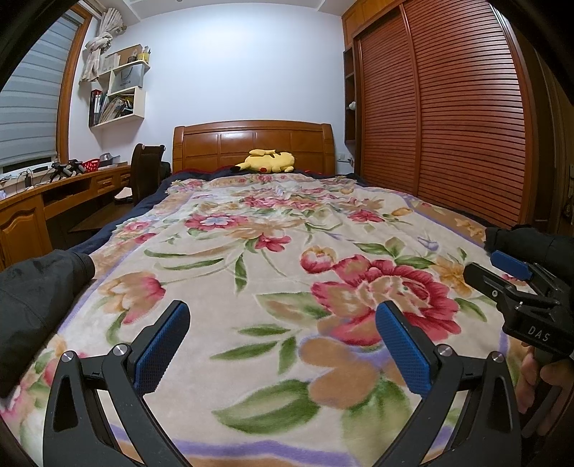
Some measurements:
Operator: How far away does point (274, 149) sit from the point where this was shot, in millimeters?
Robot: Maybe 1822 millimeters.
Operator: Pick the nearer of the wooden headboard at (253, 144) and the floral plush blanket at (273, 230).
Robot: It looks like the floral plush blanket is nearer.
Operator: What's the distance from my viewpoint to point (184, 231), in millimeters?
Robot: That's 610 millimeters.
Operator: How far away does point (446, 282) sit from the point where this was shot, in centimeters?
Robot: 37.8 centimeters from the camera.
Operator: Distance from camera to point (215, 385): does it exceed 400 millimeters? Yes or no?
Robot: No.
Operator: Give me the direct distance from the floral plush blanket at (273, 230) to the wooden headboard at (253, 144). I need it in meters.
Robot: That's roughly 1.409 meters.
